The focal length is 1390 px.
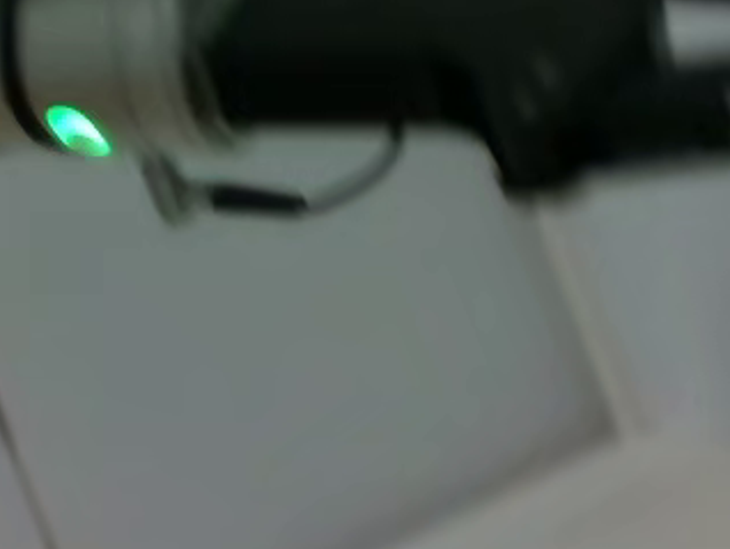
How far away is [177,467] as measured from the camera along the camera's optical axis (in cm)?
83.8

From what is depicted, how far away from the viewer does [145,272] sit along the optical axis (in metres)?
0.827

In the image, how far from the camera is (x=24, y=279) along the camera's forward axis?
0.796 meters

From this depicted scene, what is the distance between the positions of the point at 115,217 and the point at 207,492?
0.580ft

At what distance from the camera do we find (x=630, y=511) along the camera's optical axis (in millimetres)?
806

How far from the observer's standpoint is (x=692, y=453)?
885 mm

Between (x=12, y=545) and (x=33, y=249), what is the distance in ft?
0.558

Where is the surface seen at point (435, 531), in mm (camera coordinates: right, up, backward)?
(43, -160, -880)

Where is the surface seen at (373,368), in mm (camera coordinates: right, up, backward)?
(5, -60, -895)

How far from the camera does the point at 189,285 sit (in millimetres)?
840

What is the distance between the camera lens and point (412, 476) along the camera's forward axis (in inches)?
35.54

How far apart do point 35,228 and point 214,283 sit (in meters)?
0.116

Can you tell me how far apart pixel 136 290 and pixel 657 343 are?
0.342 meters

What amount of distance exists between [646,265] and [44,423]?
390mm

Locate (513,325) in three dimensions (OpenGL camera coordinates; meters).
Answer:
(0.098, -0.033, -0.934)

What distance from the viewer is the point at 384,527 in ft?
2.915

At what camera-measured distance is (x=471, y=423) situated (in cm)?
92.1
